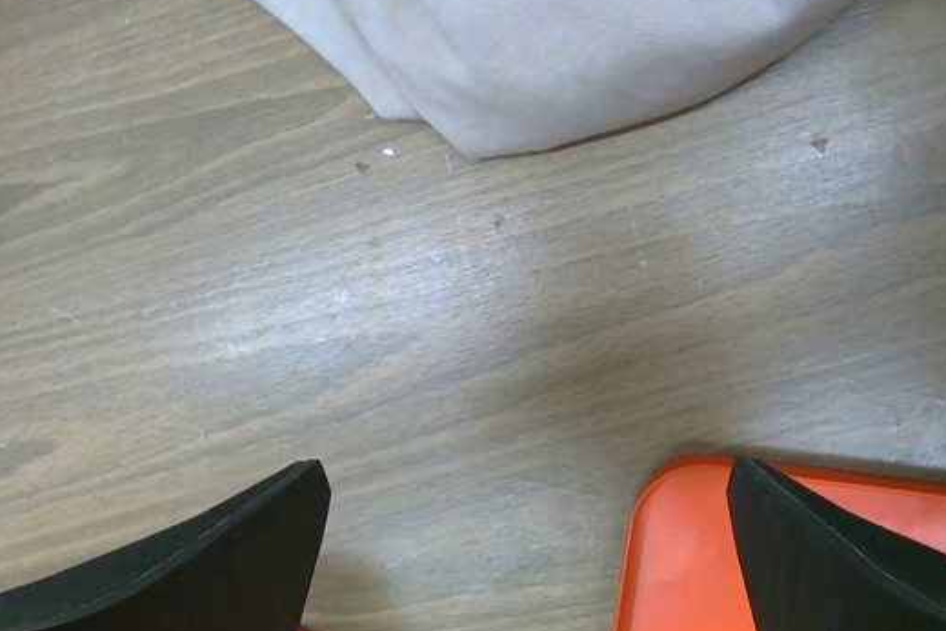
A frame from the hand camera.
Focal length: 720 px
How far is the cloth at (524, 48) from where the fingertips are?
~0.101 m

